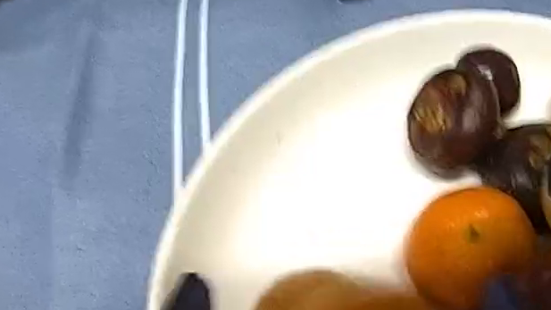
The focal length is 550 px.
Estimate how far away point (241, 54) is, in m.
0.272
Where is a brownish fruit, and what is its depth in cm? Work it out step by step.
Position in the image: (452, 124)
Edges: (416, 155), (490, 82)
Size in pixels = √((490 - 416)² + (155 - 82)²) = 104 px
True size ≈ 3.9 cm
Distance from the camera = focal length × true size / size in pixels = 550 × 3.9 / 104 = 20.6 cm
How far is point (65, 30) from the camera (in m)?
0.284
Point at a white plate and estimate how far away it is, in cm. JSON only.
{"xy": [313, 176], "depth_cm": 21.4}
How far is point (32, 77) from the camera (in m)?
0.265
